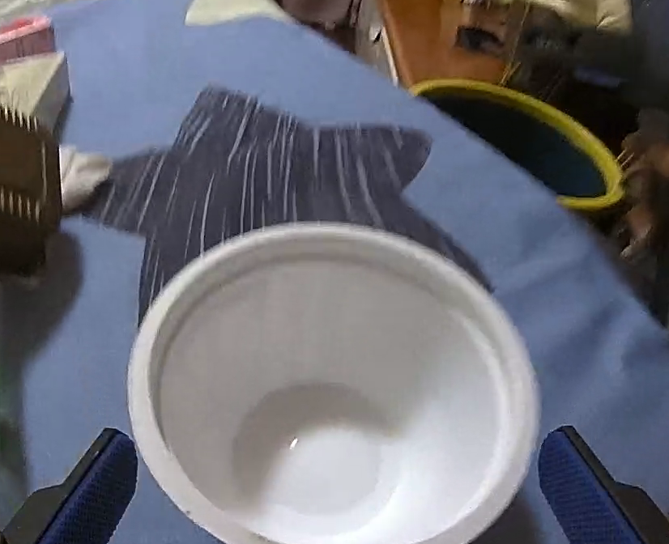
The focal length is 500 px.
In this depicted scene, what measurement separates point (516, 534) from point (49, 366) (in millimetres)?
169

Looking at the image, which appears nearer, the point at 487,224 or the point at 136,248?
the point at 136,248

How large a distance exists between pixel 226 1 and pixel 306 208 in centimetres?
34.3

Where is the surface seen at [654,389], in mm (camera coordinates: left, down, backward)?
(-144, 51, -186)

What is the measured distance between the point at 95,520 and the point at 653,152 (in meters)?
0.265

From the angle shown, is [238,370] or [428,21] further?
[428,21]

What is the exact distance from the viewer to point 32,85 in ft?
0.790

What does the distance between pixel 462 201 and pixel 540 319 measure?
0.277ft

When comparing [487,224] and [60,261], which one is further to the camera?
[487,224]

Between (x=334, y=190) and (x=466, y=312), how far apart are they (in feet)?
0.440

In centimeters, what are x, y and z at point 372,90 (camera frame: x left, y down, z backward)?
(-2.8, -13.5, -35.3)

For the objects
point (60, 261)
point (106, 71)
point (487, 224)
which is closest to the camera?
point (60, 261)

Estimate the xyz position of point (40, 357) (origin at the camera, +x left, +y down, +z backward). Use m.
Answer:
(0.107, 0.030, -0.156)

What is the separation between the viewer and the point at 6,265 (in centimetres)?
16.5

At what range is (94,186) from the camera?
0.716ft

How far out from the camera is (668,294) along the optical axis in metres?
0.202

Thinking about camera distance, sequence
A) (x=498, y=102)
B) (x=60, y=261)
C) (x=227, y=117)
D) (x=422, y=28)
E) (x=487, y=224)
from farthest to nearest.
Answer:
(x=422, y=28), (x=498, y=102), (x=227, y=117), (x=487, y=224), (x=60, y=261)

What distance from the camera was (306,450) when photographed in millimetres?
143

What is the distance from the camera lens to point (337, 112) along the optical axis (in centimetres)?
31.4

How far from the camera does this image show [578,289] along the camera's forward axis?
0.225 m

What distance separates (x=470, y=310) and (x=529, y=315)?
0.091m

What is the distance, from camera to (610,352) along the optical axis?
0.197 meters

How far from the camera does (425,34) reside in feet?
3.689
